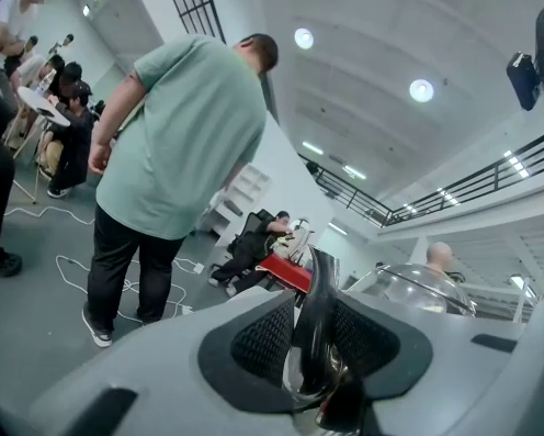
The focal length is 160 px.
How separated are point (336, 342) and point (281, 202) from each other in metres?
3.67

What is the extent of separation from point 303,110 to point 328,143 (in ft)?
5.19

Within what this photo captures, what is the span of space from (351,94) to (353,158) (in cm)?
237.8

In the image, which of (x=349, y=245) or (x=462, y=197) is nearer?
(x=462, y=197)

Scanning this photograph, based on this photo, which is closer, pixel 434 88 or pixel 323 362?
pixel 323 362

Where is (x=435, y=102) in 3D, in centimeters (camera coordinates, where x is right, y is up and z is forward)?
(354.0, 263.0, 207.7)

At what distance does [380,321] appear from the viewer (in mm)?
57

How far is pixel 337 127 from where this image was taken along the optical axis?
5091 mm

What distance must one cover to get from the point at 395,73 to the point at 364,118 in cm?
174.5

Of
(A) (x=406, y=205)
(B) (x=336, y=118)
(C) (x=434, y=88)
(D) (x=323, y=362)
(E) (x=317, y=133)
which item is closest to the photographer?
(D) (x=323, y=362)

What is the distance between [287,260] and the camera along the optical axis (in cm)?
186.9

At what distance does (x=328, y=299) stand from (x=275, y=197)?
3.69 meters

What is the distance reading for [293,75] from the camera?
163.80 inches

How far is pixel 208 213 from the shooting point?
11.202 ft

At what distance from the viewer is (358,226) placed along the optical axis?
15.989 ft

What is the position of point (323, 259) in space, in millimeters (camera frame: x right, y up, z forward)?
(35, -30, 111)

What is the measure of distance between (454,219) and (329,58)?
182.11 inches

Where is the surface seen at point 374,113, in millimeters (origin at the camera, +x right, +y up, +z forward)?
(2803, 3008, 3619)

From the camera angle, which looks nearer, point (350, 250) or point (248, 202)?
point (248, 202)

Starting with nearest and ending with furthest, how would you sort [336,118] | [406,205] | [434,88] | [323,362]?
[323,362]
[434,88]
[406,205]
[336,118]

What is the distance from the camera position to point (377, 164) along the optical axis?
5020 millimetres

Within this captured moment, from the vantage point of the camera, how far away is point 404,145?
3735 millimetres

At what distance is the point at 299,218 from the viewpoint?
12.093ft
